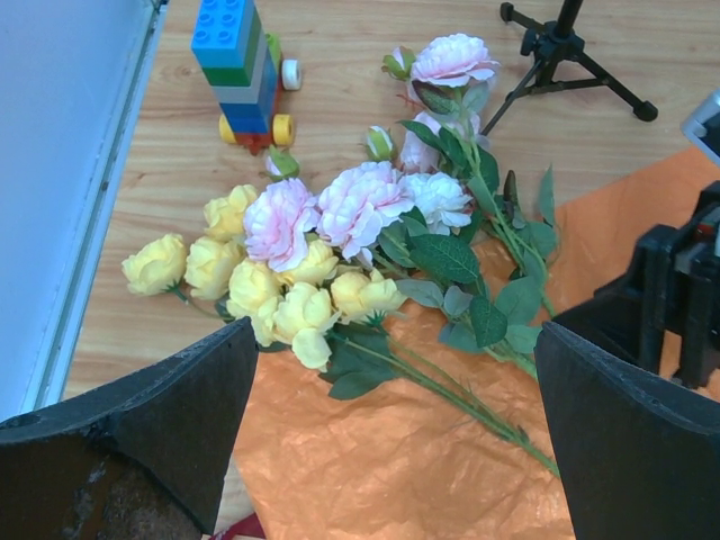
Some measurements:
1. Which is nearer to the camera, would you say: the point at column 638, row 113 or the point at column 686, row 262?
point at column 686, row 262
2. Tell me how far into the scene the point at column 191, row 378 sits, measured from the camera. (in cm) Leave out the unit.
10.4
3. How far away does the point at column 408, row 132 sit from the point where this was shot in cm? Leave out the unit.
40.7
4. Measure the point at column 466, row 134 to the point at column 410, row 270, straight line. (in cm) Leave out the unit.
12.8
5. Need depth of the point at column 635, row 149 from the camera. (in cm) Leave out the unit.
43.8
6. What's the range from the camera to the point at column 466, row 134 in cm? Leave out the unit.
39.8
7. How far from the camera would you say the point at column 410, row 270 is in cm? Leave out the unit.
36.5
